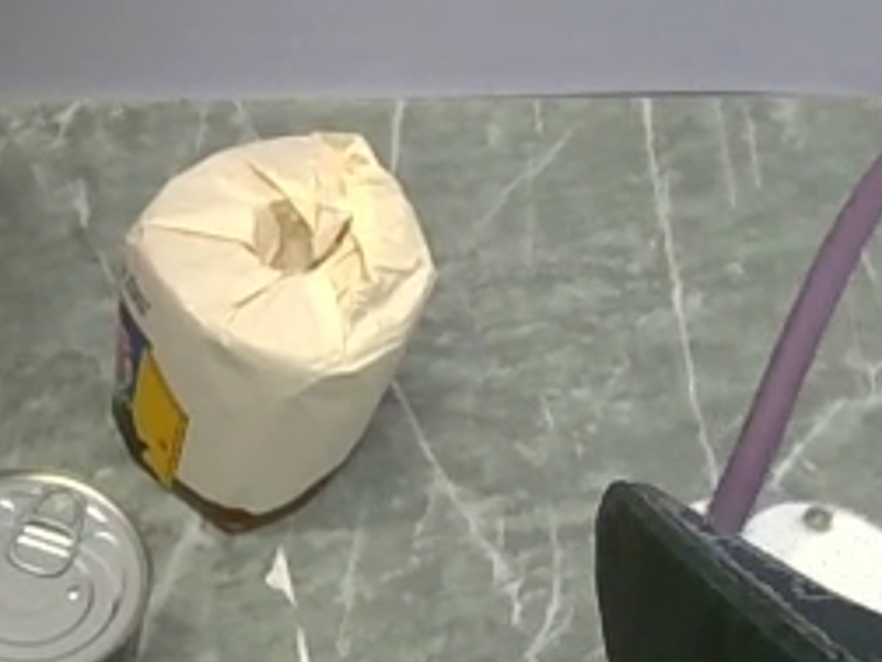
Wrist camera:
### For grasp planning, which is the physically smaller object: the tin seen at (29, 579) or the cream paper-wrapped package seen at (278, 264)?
tin

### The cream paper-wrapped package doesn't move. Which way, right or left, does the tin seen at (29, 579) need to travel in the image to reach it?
right

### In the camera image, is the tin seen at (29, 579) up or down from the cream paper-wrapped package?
down

